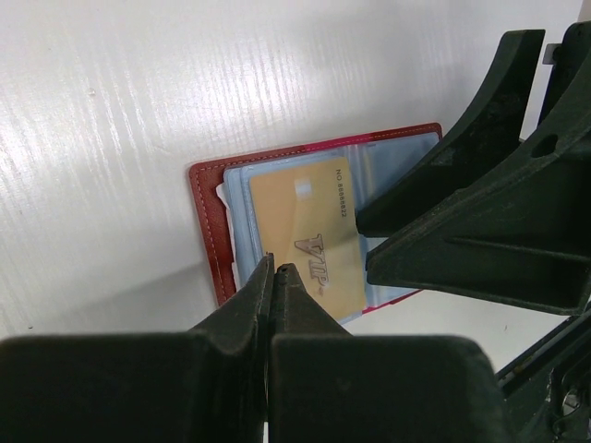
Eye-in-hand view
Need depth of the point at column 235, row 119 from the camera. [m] Somewhere near 0.17 m.
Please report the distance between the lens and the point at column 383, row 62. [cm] Approximately 20 cm.
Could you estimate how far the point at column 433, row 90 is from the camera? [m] It's about 0.22 m away.
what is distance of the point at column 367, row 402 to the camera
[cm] Looks like 3 cm.
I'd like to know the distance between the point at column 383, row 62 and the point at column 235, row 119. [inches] I get 4 in.
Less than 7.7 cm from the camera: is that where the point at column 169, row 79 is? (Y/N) N
